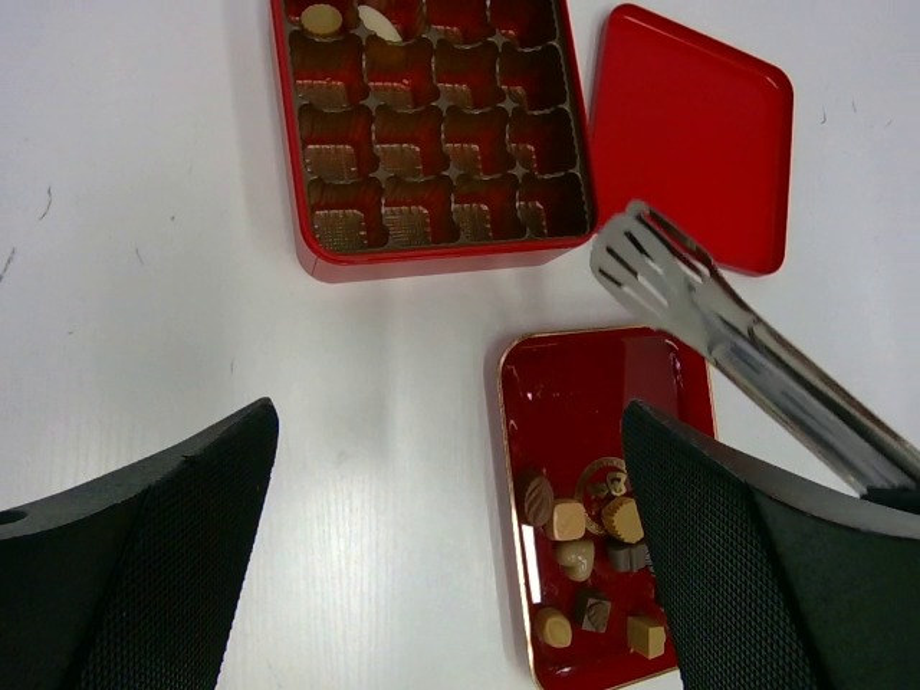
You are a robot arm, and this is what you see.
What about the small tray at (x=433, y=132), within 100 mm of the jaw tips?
nope

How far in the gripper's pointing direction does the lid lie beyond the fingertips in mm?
336 mm

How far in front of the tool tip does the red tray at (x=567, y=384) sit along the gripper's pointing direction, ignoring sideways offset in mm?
152 mm

